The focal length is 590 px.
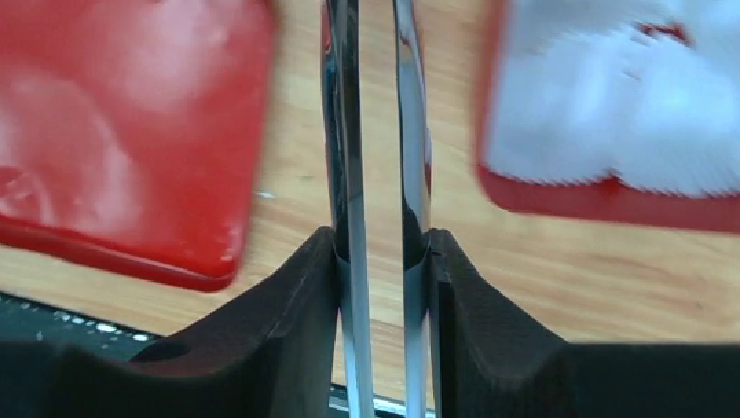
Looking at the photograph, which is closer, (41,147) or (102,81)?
(102,81)

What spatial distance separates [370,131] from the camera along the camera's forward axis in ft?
0.948

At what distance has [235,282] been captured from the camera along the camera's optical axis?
365mm

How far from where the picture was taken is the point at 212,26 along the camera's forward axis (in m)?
0.267

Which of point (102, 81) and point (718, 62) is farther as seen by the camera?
point (102, 81)

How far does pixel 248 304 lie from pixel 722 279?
31.2 cm

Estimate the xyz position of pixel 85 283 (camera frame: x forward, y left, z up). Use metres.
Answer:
(0.383, 0.176, -0.046)

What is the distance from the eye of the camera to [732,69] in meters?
0.241

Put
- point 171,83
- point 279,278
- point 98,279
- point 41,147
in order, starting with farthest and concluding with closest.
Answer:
point 98,279
point 41,147
point 171,83
point 279,278

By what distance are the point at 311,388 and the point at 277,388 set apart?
2.8 cm

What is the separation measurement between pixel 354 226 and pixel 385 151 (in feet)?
0.559

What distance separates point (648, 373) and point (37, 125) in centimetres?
34.0

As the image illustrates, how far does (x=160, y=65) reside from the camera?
283 mm

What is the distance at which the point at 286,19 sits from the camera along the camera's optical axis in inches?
10.38

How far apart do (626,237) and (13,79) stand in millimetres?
323

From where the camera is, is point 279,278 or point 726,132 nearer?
point 279,278

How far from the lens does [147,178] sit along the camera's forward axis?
32.3 cm

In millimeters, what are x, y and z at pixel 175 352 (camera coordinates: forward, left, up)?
(74, 23, -17)

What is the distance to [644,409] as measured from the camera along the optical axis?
1.23 inches

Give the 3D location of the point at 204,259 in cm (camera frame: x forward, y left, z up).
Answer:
(35.2, 9.5, -2.8)

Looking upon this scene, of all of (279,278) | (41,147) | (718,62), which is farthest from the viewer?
(41,147)

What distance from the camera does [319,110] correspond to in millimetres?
289
